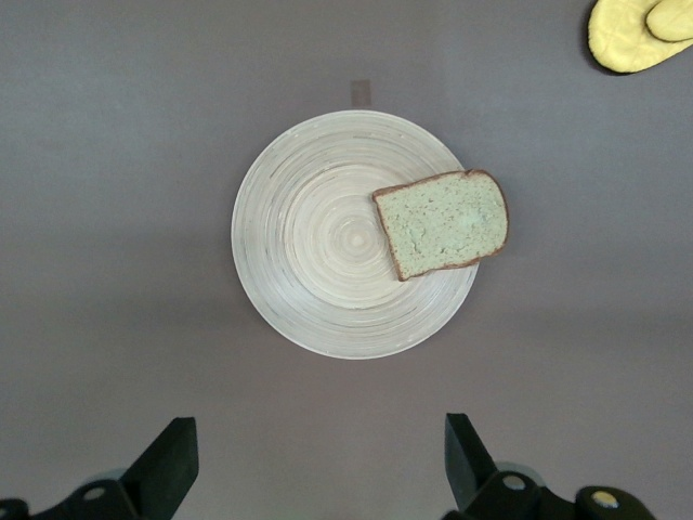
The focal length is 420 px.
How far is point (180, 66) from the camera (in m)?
0.498
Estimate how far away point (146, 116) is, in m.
0.511
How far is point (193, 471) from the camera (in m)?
0.149
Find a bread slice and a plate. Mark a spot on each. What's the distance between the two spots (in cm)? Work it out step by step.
Bread slice: pixel (444, 221), depth ≈ 48.5 cm
Plate: pixel (309, 241), depth ≈ 53.3 cm
Difference in the image plane ≈ 16.2 cm
Depth difference = 53.3 − 48.5 = 4.8 cm
Total distance = √(difference in the image plane² + depth difference²) = √(16.2² + 4.8²) = 16.9 cm
